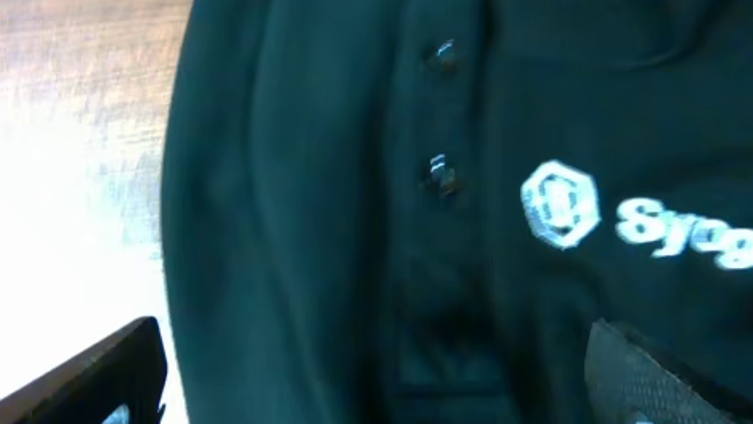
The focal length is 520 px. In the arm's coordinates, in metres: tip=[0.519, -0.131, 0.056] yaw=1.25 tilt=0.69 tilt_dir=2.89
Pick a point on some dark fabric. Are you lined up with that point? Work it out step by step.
Dark fabric: pixel (665, 4)
Where the gripper would land, going straight down: (398, 326)
Gap right in the image ≈ 0.082 m
Gap up in the image ≈ 0.096 m
Image right, in the arm's axes = (cos(yaw), sin(yaw)) = (cos(1.25), sin(1.25)) = (0.315, 0.949)
Image up, in the arm's axes = (-sin(yaw), cos(yaw)) = (-0.949, 0.315)
Move = gap right · image right + gap up · image up = 0.082 · (0.315, 0.949) + 0.096 · (-0.949, 0.315) = (-0.065, 0.108) m
New position = tip + move = (0.519, -0.131) + (-0.065, 0.108) = (0.454, -0.023) m
Distance to move = √((-0.065)² + 0.108²) = 0.126 m
Lined up (within 0.02 m)? 0.126 ≥ 0.02, so no
